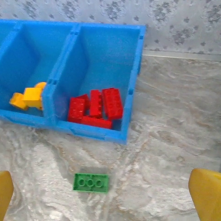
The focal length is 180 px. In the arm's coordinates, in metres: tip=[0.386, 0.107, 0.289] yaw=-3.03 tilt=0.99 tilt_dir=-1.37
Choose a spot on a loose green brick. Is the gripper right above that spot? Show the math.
Loose green brick: pixel (90, 182)
Where the gripper would land: (120, 206)
Offset right in the picture ≈ -0.052 m
Offset up in the picture ≈ 0.040 m
Picture right, in the arm's axes = (cos(yaw), sin(yaw)) = (cos(-3.03), sin(-3.03)) = (-0.994, -0.111)
Picture up, in the arm's axes = (-sin(yaw), cos(yaw)) = (0.111, -0.994)
Move = offset right × picture right + offset up × picture up = -0.052 × (-0.994, -0.111) + 0.040 × (0.111, -0.994) = (0.056, -0.034) m
Target = tip + move = (0.386, 0.107) + (0.056, -0.034) = (0.442, 0.073) m
Length of the move = √(0.056² + (-0.034)²) = 0.066 m
Lined up (within 0.02 m)? 0.066 ≥ 0.02, so no
